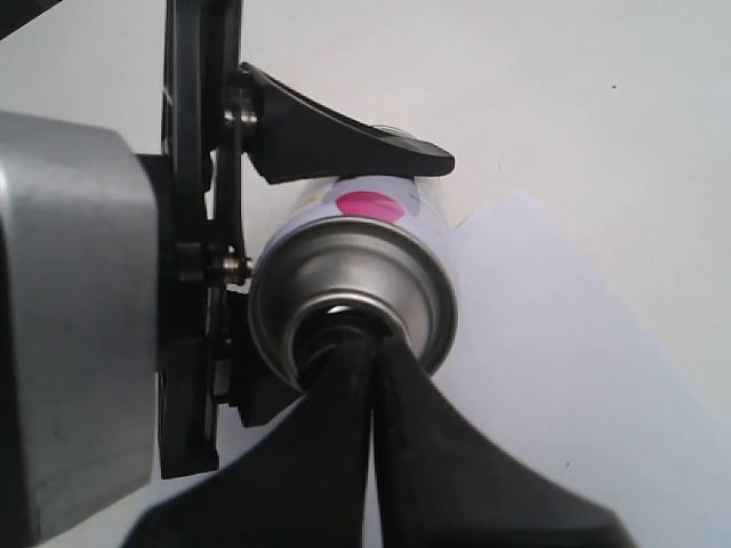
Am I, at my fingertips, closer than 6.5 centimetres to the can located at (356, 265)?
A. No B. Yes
B
